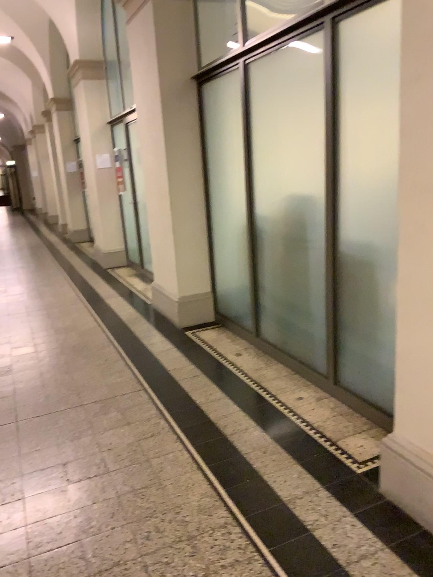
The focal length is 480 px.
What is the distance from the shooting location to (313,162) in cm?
280

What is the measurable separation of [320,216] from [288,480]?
1.44 m

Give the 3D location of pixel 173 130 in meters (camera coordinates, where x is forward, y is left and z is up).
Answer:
(4.16, 0.36, 1.32)

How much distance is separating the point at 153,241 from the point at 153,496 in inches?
110

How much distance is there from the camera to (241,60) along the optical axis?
336 cm

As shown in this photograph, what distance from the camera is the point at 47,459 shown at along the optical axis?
2502mm

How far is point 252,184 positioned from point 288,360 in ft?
4.31

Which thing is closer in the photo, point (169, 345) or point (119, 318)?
point (169, 345)

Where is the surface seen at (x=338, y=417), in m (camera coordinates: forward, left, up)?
(2.74, -0.70, -0.77)

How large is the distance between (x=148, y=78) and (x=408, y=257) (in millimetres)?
3090

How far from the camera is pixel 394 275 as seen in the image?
1.92 meters

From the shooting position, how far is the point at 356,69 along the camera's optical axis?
2391 millimetres

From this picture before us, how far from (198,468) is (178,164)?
274cm

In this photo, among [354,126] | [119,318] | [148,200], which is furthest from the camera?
[119,318]

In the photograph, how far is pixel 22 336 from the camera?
4.45 metres

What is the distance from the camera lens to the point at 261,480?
2.23 m

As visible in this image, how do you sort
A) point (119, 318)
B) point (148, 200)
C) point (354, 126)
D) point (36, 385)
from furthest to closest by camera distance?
point (119, 318), point (148, 200), point (36, 385), point (354, 126)

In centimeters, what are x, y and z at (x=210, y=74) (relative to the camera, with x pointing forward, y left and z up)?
(387, 5, 168)

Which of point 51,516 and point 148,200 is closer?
point 51,516

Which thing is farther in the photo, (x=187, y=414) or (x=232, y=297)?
(x=232, y=297)

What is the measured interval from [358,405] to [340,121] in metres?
1.59

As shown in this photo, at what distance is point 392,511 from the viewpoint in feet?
6.51

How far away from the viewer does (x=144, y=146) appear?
14.3ft
